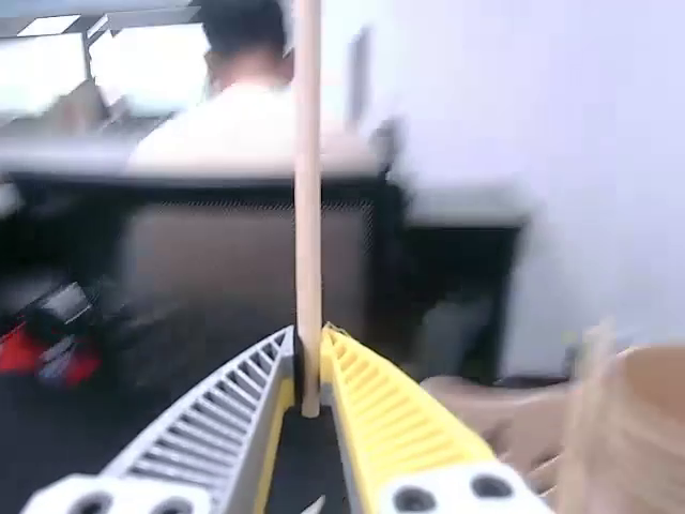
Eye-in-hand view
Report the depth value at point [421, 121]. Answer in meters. 1.85
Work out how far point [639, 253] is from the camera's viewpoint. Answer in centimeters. 145
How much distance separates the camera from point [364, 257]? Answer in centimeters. 51
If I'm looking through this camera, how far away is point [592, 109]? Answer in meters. 1.59
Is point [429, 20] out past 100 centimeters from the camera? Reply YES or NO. YES
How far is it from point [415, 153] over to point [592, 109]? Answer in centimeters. 61
